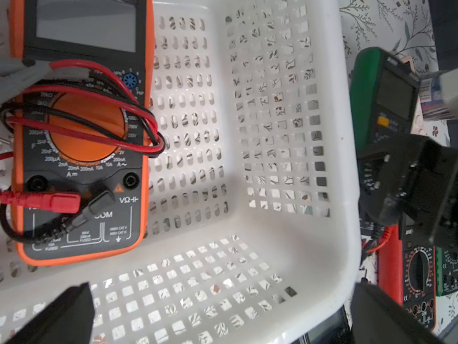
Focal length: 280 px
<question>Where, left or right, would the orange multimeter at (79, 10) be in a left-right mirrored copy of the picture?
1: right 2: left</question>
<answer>1</answer>
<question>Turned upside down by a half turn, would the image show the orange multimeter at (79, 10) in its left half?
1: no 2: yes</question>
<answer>1</answer>
